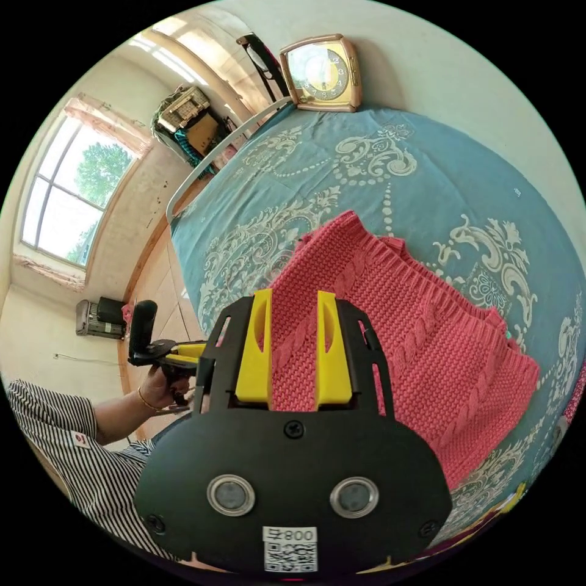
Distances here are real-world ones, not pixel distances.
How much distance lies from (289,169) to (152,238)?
2.905 metres

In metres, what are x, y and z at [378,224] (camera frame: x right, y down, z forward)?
(0.150, -0.130, 0.271)

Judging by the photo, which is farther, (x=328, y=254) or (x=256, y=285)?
(x=256, y=285)

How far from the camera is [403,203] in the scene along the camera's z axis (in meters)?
0.256

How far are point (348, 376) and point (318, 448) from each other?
34 millimetres

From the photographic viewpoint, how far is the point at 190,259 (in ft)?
1.602

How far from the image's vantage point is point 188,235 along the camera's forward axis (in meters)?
0.536

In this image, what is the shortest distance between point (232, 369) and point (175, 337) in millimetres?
1749

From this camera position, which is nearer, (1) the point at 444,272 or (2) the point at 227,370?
(2) the point at 227,370

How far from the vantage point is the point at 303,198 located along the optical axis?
357 mm

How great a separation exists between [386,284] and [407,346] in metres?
0.091

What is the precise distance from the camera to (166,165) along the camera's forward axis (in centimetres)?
148.1

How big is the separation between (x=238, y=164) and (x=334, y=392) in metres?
0.761

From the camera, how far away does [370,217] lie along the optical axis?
28.0 centimetres

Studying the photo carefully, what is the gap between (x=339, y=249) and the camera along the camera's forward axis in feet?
0.822

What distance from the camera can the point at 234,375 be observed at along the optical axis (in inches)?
2.57

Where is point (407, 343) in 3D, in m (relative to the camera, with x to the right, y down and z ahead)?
(0.150, 0.063, 0.195)

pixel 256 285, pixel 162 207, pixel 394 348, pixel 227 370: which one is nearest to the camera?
pixel 227 370

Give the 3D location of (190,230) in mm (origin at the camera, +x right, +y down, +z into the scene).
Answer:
(-389, -247, 539)

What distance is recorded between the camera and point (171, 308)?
4.970 ft

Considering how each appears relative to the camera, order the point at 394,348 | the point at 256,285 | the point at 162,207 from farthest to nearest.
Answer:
1. the point at 162,207
2. the point at 256,285
3. the point at 394,348

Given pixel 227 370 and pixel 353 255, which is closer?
pixel 227 370

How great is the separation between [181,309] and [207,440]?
1745mm
